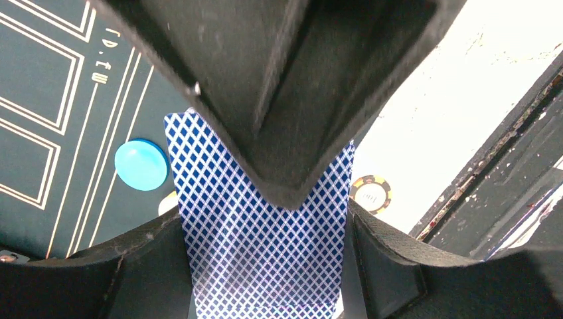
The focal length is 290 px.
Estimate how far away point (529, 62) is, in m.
0.230
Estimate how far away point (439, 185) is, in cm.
27.1
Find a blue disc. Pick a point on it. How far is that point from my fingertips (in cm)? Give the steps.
Where the fingertips would meet: pixel (270, 199), depth ≈ 14.9 cm
Blue disc: pixel (141, 163), depth ≈ 26.9 cm
Forward = object depth - fingertip depth = 26.9 - 14.9 = 12.0 cm
Right of the fingertips ≈ -12.7 cm
Down from the fingertips ≈ -1.8 cm
Total distance = √(forward² + right² + down²) = √(12.0² + (-12.7)² + (-1.8)²) = 17.6 cm
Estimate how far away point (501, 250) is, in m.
0.288
